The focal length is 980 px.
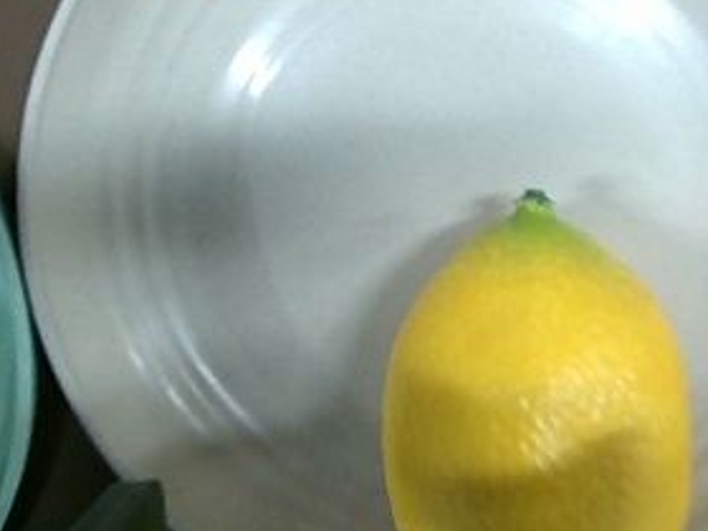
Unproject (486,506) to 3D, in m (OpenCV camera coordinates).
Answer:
(0.024, 0.043, 0.180)

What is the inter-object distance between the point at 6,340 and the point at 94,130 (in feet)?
0.172

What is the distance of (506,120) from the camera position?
0.729ft

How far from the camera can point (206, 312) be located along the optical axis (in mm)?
242

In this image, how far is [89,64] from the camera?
223mm

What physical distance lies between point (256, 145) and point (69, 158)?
40 millimetres

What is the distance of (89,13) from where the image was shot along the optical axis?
21.8 centimetres

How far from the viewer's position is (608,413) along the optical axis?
0.176 m

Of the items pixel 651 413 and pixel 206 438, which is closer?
pixel 651 413

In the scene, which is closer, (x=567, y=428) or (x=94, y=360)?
(x=567, y=428)

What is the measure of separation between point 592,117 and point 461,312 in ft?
0.204

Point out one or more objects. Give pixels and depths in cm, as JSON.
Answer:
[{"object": "lemon", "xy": [537, 428], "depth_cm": 17.6}]

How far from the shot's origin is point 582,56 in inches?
8.48

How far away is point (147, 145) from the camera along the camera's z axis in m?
0.233

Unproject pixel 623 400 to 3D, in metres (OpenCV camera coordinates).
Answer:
(0.049, 0.025, 0.177)

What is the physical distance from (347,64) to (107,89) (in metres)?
0.053

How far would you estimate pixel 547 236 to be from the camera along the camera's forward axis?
193 mm

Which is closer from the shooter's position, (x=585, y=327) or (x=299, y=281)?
(x=585, y=327)
